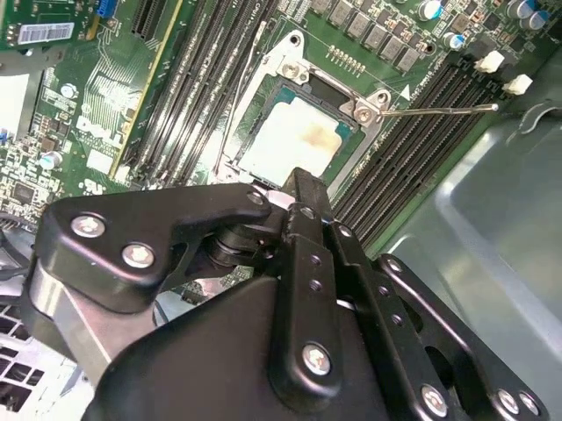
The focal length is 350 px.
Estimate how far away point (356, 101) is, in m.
0.190
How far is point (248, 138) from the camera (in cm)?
20.1
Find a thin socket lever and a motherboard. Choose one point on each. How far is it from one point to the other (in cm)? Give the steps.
Thin socket lever: at (416, 113), depth ≈ 18.3 cm
Motherboard: at (169, 94), depth ≈ 18.8 cm
Offset in the image plane ≈ 13.3 cm
Depth offset = 18.8 - 18.3 = 0.5 cm
Straight-line distance = √(offset in the image plane² + depth offset²) = √(13.3² + 0.5²) = 13.3 cm
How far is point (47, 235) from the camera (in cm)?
6.5
